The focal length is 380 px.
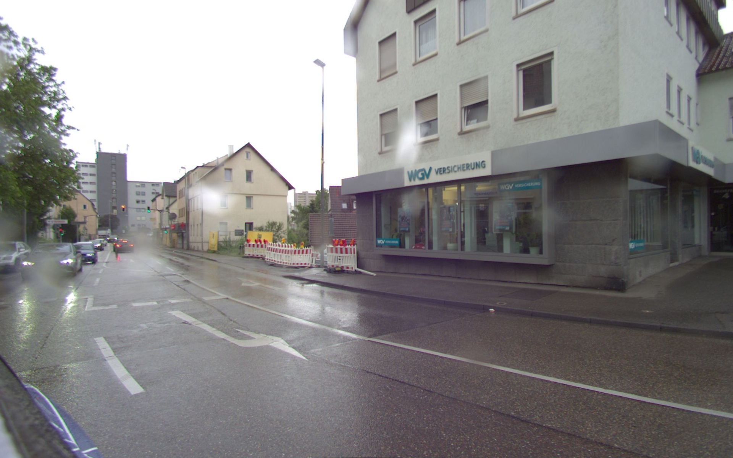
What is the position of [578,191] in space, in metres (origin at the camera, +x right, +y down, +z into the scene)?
(5.30, -0.86, 9.26)

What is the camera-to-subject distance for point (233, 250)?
35145 millimetres

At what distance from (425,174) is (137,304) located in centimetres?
879

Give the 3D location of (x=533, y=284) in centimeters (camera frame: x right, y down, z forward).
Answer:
(461, 147, 1017)

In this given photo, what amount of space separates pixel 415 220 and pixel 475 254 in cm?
324

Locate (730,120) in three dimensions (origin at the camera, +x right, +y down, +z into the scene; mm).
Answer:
(13333, -3767, 13728)

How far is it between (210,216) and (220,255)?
8.49m

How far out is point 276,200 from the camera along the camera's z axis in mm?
44577

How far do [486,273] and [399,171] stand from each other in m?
4.45

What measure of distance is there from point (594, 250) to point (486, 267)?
2.92 meters

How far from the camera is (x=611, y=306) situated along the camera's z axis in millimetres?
7584

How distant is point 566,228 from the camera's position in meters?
9.48

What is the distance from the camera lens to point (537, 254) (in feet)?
34.1

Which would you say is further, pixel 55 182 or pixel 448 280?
pixel 55 182

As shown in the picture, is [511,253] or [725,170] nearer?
[511,253]

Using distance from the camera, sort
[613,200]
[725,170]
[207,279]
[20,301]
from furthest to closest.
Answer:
1. [207,279]
2. [725,170]
3. [20,301]
4. [613,200]

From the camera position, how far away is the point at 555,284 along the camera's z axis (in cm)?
972

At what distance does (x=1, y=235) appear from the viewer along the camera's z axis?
1171 inches

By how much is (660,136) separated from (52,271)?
21.7 meters

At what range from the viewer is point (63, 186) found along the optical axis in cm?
2672

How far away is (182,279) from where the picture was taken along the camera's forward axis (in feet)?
51.7

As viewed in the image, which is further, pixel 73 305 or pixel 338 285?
pixel 338 285

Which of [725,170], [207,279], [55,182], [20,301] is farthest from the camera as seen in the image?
[207,279]
